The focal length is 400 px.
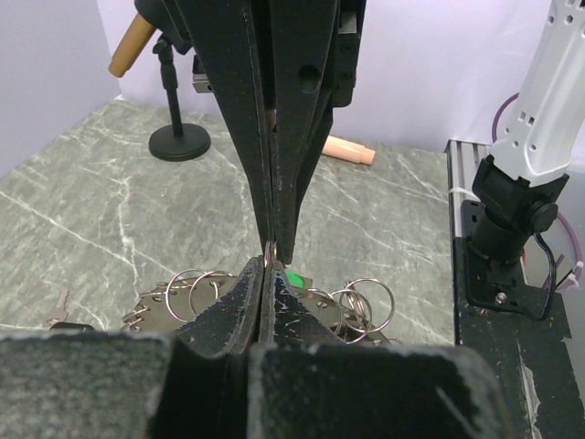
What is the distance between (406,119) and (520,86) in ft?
0.629

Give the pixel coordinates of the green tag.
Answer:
(294,277)

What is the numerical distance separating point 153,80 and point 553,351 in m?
0.824

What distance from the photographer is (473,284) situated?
1.607 ft

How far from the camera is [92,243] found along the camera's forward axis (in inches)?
20.83

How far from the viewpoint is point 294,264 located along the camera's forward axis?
517 mm

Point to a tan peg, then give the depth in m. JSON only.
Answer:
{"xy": [346, 149], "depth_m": 0.688}

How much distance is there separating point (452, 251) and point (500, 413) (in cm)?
55.7

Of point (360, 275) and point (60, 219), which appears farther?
point (60, 219)

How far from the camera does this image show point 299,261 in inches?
20.57

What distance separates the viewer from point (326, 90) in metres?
0.170

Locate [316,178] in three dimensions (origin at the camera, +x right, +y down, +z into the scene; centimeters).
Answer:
(4.0, -6.7, 65.6)

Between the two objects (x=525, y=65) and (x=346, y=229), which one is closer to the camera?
(x=346, y=229)

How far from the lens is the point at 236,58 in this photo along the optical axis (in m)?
0.128

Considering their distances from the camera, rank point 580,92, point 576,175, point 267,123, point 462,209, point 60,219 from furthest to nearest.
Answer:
1. point 576,175
2. point 462,209
3. point 60,219
4. point 580,92
5. point 267,123

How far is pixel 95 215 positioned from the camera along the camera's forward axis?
1.870 ft

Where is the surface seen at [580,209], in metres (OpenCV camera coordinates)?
(0.449, -0.015, 0.619)

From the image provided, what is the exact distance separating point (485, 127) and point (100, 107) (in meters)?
0.767

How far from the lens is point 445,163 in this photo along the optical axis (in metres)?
0.706
